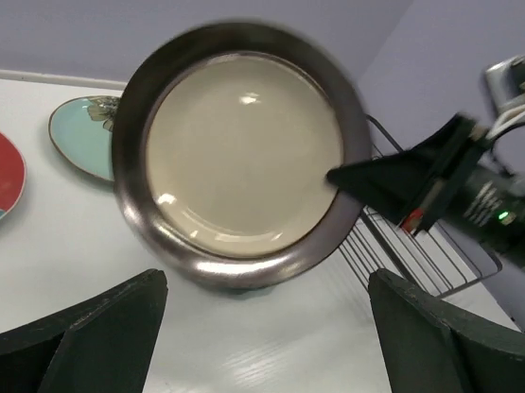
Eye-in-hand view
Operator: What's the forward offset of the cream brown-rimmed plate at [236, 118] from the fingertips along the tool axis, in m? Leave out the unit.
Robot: 0.203
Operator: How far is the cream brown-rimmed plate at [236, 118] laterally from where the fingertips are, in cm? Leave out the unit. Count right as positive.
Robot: -3.4
